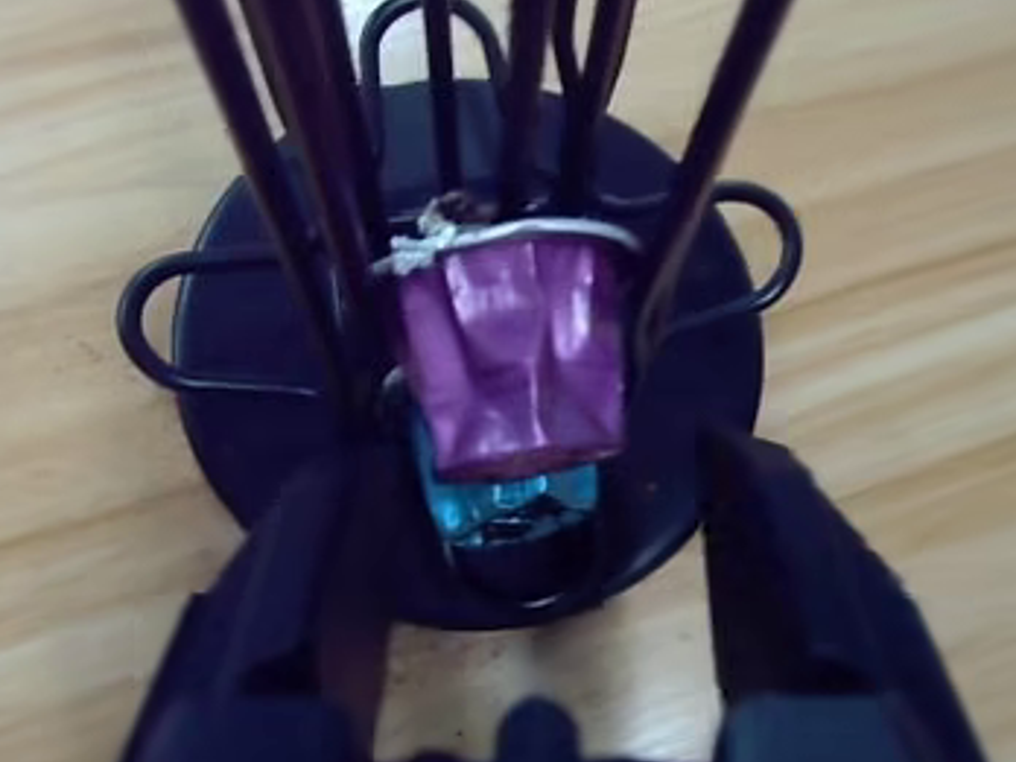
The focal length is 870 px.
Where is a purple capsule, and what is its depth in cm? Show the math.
Location: (509, 357)
Endpoints: (516, 220), (516, 480)
Apparent span = 480 − 220 = 260 px
Physical span ≈ 2.9 cm
Distance from the camera = focal length × physical span / apparent span = 870 × 2.9 / 260 = 9.7 cm
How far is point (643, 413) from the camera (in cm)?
16.3
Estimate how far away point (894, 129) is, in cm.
19.2
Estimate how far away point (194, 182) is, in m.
0.176
